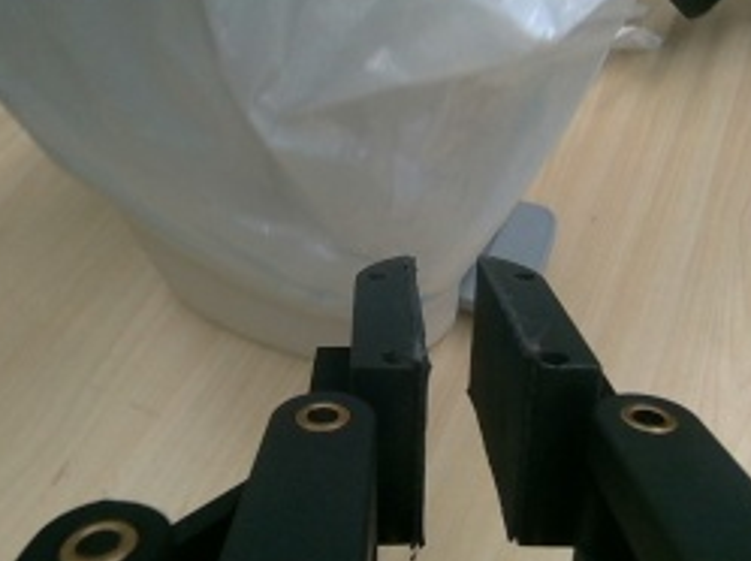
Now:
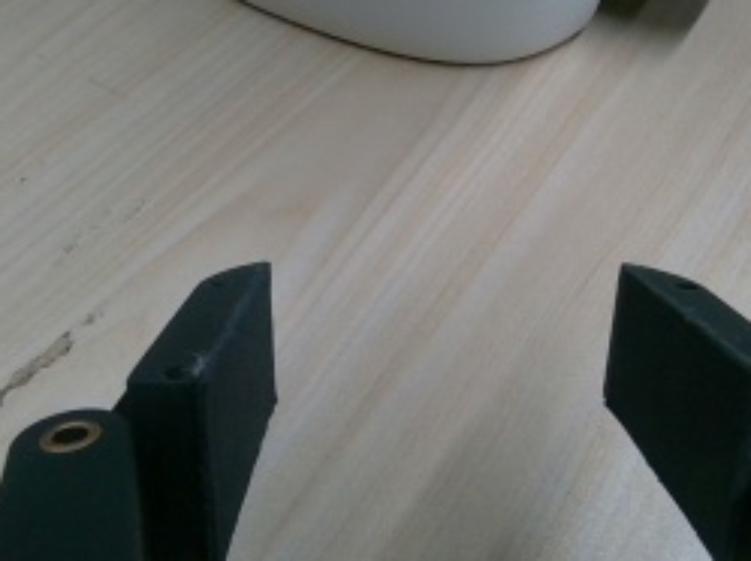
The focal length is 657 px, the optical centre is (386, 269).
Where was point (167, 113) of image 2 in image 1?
[189, 426]
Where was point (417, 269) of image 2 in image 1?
hidden
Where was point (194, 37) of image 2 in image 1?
[196, 359]
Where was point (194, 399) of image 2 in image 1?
on the gripper
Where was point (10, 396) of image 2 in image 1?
out of view
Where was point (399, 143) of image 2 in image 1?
hidden
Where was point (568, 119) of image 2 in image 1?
[444, 401]
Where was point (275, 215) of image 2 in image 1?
hidden
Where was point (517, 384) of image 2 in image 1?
out of view
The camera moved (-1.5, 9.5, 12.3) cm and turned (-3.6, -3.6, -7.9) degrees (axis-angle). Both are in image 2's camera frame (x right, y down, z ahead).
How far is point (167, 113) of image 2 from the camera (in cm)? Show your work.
Match in image 1: (189, 426)
Lens distortion: small
Corrected for the turn = (189, 426) rotated by (3.6, 3.6, 7.9) degrees = (219, 356)
Shift in y = 356 − 113 = 243 px
Pixels from centre = 356 − 269 = 87 px
Depth = (focal length × move down − pixels from centre × move ahead) ÷ shift = (657 × 9.5 − 87 × 12.3) ÷ 243 = (6241.5 − 1070.1) ÷ 243 = 5171.4 ÷ 243 = 21.3 cm
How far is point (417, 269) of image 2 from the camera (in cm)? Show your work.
Match in image 1: hidden, so can't triangulate
Depth by eye ≈ 17.2 cm
